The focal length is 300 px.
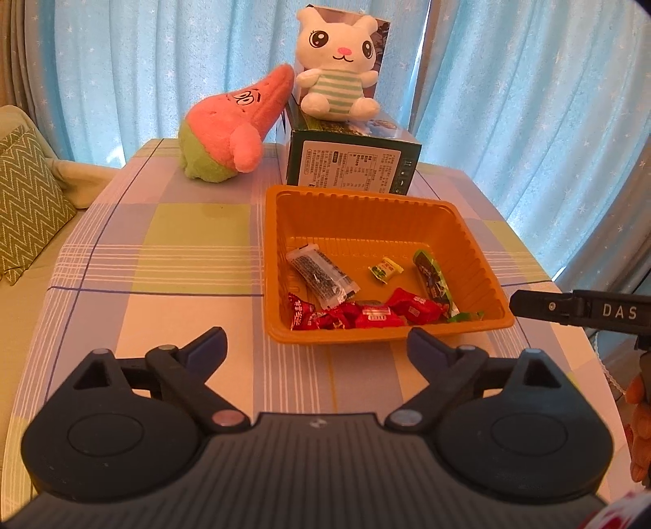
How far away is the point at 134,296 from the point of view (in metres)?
0.300

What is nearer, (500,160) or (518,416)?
(518,416)

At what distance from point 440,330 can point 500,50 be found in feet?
2.323

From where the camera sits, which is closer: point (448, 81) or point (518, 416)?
point (518, 416)

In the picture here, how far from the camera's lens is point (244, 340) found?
0.965 feet

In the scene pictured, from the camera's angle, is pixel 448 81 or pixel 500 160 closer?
pixel 448 81

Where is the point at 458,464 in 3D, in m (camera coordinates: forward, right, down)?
(0.043, 0.026, 0.039)

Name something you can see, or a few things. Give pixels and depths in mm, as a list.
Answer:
- pink star plush (232,126): 428 mm
- white bunny plush (338,65): 363 mm
- green carton (350,163): 434 mm
- small yellow-green candy (385,269): 377 mm
- checked tabletop (163,285): 320 mm
- orange tray (481,262): 345 mm

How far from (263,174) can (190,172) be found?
0.131 m

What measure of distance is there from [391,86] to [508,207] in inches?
20.39

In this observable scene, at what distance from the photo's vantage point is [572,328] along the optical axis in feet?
1.215

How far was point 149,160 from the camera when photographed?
0.509 meters

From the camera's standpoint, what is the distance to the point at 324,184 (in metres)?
0.451

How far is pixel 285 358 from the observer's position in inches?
11.36

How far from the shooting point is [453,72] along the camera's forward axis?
615 mm

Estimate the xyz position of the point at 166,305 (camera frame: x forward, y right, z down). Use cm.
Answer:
(30.3, -16.8, 5.2)

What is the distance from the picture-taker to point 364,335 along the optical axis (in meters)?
0.249

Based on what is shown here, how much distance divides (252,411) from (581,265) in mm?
1293
